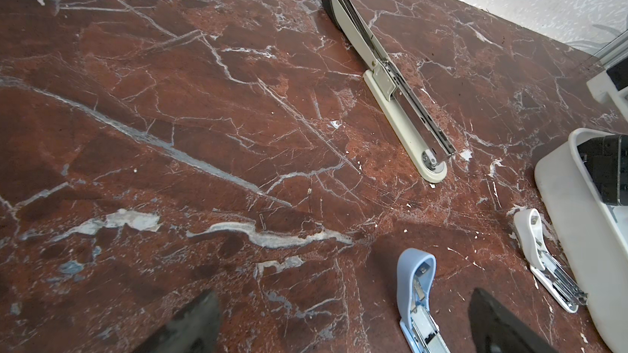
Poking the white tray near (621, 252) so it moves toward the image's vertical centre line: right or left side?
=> right
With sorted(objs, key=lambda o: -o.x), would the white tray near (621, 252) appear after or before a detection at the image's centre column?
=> before
